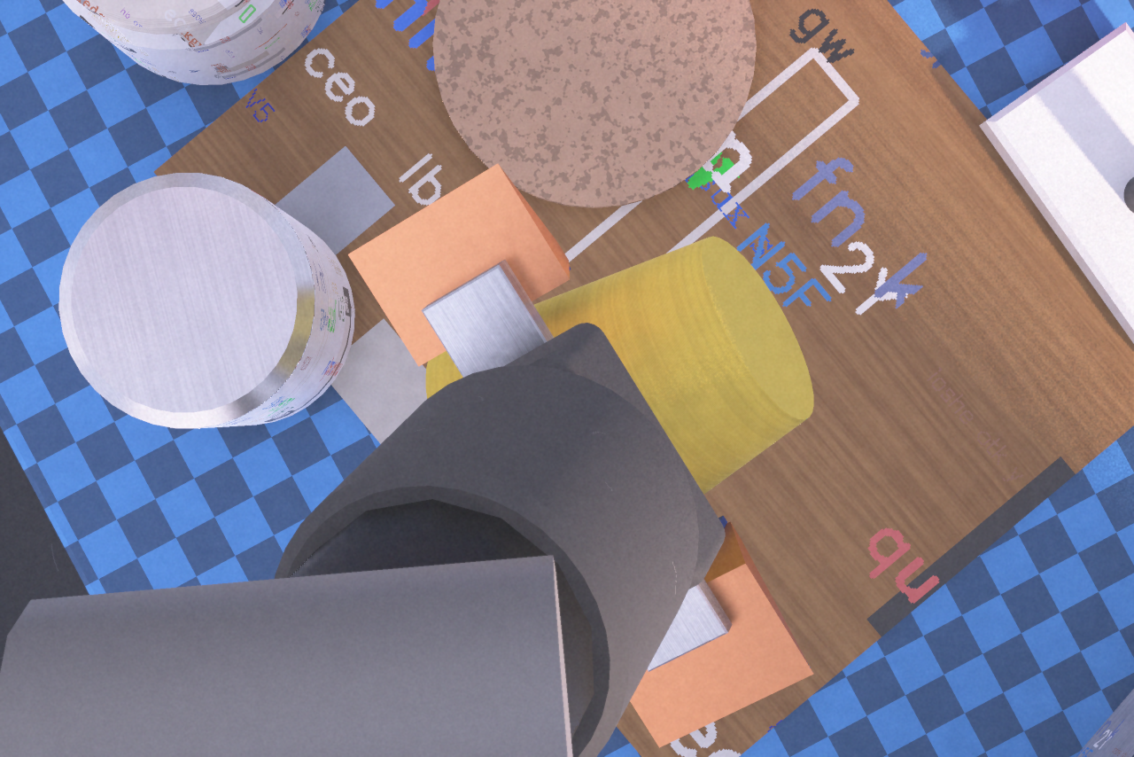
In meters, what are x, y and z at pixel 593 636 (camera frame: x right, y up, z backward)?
(0.005, -0.048, -0.437)

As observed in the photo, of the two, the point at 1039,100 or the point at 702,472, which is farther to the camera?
the point at 1039,100

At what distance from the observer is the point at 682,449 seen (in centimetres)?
56.9

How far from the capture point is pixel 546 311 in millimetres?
586

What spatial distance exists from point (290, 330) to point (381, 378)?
123 mm

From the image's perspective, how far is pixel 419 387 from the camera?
71.7 centimetres

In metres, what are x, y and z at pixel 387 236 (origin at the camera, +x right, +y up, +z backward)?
(-0.042, 0.033, -0.542)

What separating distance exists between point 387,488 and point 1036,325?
1.090ft

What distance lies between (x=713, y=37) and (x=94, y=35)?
0.19 m

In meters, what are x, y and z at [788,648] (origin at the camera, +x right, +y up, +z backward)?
(0.052, -0.064, -0.547)

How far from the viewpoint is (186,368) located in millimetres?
595

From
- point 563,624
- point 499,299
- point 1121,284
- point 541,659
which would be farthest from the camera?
point 1121,284

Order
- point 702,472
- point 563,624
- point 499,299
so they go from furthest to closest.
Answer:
1. point 702,472
2. point 499,299
3. point 563,624

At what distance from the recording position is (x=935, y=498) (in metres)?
0.72

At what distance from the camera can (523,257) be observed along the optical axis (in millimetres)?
535

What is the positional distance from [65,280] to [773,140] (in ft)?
0.76

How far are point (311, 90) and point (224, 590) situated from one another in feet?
1.19

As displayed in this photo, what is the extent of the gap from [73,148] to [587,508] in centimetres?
32.9

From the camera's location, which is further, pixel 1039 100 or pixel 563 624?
pixel 1039 100

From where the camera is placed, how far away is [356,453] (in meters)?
0.72

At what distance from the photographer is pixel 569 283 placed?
71.7cm

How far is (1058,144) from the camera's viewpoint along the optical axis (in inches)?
27.66
